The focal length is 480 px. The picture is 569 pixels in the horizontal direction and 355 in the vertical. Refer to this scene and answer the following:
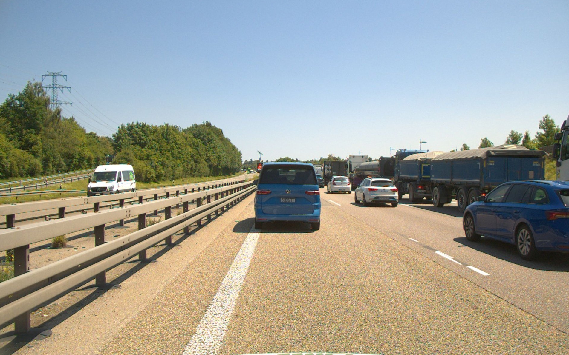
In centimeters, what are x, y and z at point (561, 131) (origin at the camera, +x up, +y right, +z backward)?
(121, 769, -1330)

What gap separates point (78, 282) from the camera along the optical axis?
4888mm

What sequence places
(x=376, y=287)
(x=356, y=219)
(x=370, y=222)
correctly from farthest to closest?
(x=356, y=219), (x=370, y=222), (x=376, y=287)

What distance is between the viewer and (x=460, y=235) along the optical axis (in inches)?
498

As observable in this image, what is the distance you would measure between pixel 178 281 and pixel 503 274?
5.07m

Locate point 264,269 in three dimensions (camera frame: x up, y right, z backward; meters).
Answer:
(-1.44, -0.33, -7.93)

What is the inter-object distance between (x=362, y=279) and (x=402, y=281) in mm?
588

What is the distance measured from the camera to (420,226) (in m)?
15.0

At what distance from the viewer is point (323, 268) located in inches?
318

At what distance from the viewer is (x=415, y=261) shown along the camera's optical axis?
876cm

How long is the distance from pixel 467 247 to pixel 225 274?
5.74 m

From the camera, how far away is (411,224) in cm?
1550

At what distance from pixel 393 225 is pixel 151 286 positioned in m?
9.86

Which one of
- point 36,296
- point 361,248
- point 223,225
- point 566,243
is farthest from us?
point 223,225

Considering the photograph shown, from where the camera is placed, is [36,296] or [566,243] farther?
[566,243]

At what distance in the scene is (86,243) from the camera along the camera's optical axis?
11.2 meters

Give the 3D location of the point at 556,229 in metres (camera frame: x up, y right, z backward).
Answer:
(-0.85, 4.67, -8.23)

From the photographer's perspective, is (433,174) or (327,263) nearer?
(327,263)

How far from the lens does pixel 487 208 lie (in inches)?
427

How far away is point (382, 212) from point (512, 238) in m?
10.4

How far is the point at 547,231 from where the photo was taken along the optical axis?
8.42 metres

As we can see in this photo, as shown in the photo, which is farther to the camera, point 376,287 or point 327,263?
point 327,263

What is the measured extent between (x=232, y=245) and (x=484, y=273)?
17.3 ft
